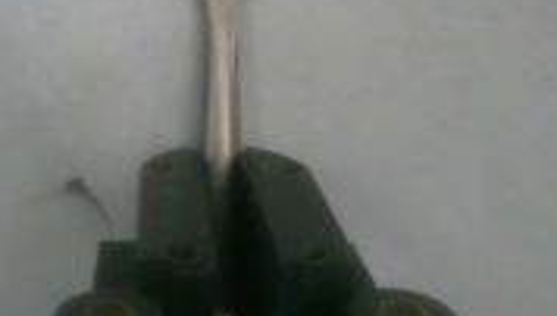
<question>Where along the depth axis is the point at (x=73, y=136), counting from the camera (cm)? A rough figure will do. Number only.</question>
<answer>11</answer>
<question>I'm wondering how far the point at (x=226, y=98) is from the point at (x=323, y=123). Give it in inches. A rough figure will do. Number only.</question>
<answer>1</answer>
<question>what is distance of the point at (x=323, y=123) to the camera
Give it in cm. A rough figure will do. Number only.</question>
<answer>11</answer>
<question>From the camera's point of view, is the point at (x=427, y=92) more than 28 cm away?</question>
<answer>nope</answer>
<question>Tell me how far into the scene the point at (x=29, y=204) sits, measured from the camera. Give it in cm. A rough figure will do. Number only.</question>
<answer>11</answer>
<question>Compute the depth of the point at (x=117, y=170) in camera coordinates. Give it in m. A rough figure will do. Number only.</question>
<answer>0.11</answer>
